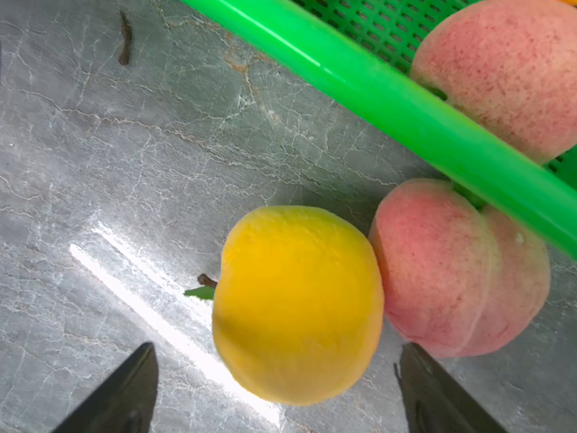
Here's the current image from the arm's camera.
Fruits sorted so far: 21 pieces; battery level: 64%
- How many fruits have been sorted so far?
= 21 pieces
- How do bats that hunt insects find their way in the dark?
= They make high-pitched calls and listen for the echoes.
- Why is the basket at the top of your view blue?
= The basket isn't blue; it is bright green.
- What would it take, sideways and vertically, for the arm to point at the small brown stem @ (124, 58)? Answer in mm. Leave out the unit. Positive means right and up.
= -92, 75
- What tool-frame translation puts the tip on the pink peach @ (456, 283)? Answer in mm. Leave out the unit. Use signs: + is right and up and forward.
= 66, 11, 23
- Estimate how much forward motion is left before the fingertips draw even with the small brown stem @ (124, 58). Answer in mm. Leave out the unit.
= 132
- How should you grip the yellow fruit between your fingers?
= Gently, without squeezing hard
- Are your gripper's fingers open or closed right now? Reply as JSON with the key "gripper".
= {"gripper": "open"}
